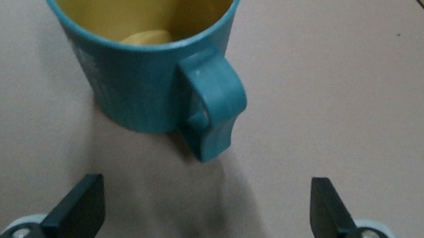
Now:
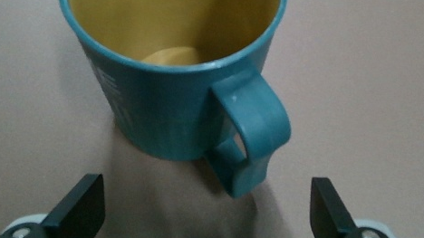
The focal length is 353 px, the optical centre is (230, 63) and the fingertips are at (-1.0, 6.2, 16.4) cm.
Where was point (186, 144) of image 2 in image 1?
[160, 117]
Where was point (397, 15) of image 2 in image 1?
[354, 0]
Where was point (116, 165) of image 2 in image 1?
[96, 138]
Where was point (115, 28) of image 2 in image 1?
[94, 13]
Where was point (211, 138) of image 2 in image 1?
[182, 110]
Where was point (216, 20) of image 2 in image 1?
[187, 5]
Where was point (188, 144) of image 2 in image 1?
[162, 117]
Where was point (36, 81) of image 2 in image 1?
[18, 63]
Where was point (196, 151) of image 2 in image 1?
[169, 123]
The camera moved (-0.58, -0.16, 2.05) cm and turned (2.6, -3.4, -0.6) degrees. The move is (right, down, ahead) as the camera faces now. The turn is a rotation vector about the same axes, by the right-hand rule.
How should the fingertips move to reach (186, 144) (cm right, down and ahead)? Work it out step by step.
Same point in image 1: (160, 117)
Lens distortion: small
Corrected for the turn = (160, 117) rotated by (-2.6, 3.4, 0.6) degrees = (180, 132)
Shift in y = 132 - 144 = -12 px
Pixels from centre = 132 - 63 = 69 px
Depth = (focal length * move down - pixels from centre * move ahead) / shift = (353 * (-0.16) - 69 * 2.05) / (-12) = (-56.48 - 141.45) / (-12) = -197.93 / (-12) = 16.5 cm
Right of the camera = (x - centre x) * depth / focal length = (186 - 230) * 16.5 / 353 = -2.1 cm
Down from the camera = (y - centre y) * depth / focal length = (144 - 63) * 16.5 / 353 = 3.8 cm
Offset = (right, down, depth) - fingertips = (-2.1, 3.8, 16.5) - (-1.0, 6.2, 16.4) = (-1.1, -2.4, 0.1) cm
Between the fingers? no
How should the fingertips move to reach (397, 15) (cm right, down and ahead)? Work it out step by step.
Same point in image 1: (354, 0)
Lens distortion: small
Corrected for the turn = (354, 0) rotated by (-2.6, 3.4, 0.6) degrees = (378, 17)
Shift in x = 378 - 397 = -19 px
Pixels from centre = 378 - 230 = 148 px
Depth = (focal length * move right - pixels from centre * move ahead) / shift = (353 * (-0.58) - 148 * 2.05) / (-19) = (-204.74 - 303.4) / (-19) = -508.14 / (-19) = 26.7 cm
Right of the camera ≈ 12.8 cm
Down from the camera ≈ -3.7 cm
Offset = (right, down, depth) - fingertips = (12.8, -3.7, 26.7) - (-1.0, 6.2, 16.4) = (13.8, -9.9, 10.3) cm
Between the fingers? no
